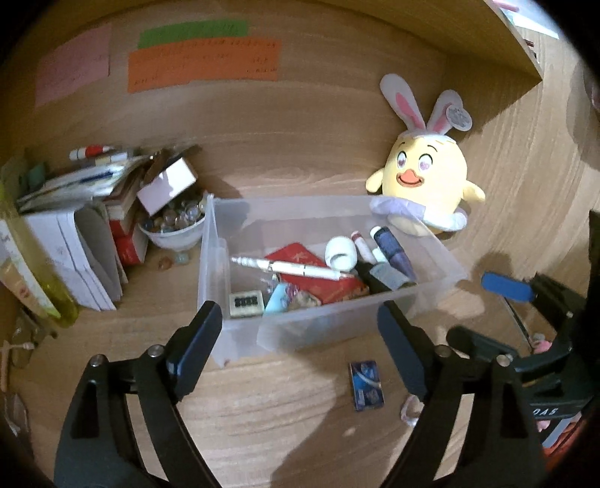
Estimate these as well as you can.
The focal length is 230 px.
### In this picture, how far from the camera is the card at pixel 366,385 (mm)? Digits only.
172

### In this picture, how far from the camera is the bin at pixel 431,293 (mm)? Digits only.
199

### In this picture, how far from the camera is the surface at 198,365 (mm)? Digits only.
76

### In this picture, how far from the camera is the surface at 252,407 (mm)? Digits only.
155

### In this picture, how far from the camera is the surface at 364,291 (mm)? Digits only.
231

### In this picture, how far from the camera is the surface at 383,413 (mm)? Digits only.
156

